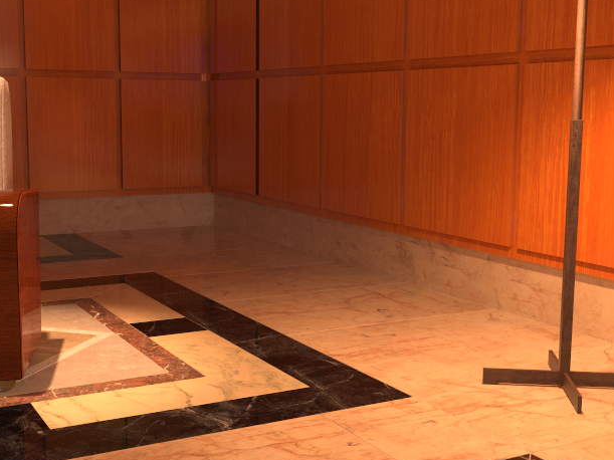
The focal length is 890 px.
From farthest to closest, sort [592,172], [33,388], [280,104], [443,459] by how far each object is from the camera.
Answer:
[280,104]
[592,172]
[33,388]
[443,459]

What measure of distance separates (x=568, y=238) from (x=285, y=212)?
9.81 ft

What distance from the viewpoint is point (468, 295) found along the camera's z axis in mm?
4056

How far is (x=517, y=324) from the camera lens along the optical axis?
11.8ft

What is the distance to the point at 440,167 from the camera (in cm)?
409

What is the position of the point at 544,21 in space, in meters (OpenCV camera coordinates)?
(0.92, -0.81, 3.48)

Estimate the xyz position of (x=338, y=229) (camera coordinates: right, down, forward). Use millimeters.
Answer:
(175, -3, 5020)

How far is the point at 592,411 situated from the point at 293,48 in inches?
127

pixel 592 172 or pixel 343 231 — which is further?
pixel 343 231

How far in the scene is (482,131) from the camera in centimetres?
383

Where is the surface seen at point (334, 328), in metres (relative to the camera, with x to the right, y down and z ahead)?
(0.11, 0.39, 3.50)

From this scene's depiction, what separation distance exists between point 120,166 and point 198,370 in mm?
3448

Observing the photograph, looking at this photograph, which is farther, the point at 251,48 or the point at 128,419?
the point at 251,48

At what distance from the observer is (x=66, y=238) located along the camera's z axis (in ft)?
19.1

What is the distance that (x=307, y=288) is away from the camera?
4276 mm

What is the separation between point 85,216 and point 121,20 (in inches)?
53.0

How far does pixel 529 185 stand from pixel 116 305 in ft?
5.97

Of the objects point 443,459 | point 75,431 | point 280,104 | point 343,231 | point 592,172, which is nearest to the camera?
point 443,459

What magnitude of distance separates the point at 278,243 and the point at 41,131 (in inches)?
68.1

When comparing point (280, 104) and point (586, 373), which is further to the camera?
point (280, 104)

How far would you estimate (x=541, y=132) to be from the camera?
3.53 meters

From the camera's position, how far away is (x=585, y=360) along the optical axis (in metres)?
3.10

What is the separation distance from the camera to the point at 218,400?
264 cm
